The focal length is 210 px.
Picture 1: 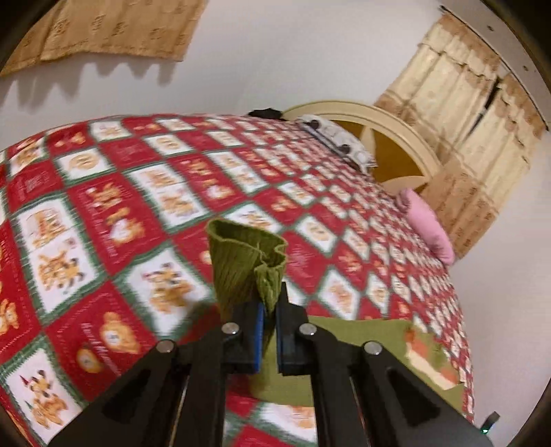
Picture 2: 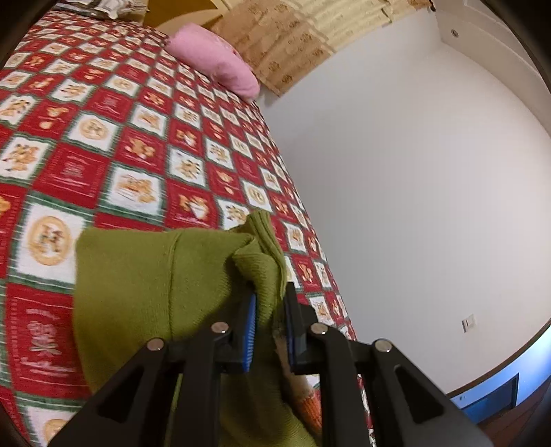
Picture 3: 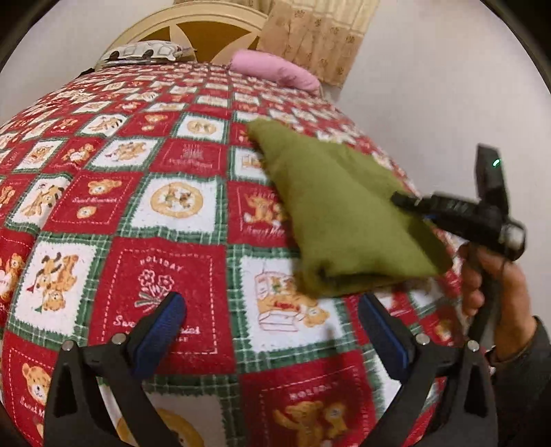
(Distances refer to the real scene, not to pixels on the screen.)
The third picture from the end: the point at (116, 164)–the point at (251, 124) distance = 26.6 inches.
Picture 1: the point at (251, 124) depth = 31.8 inches.
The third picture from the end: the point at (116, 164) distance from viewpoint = 10.1 inches.
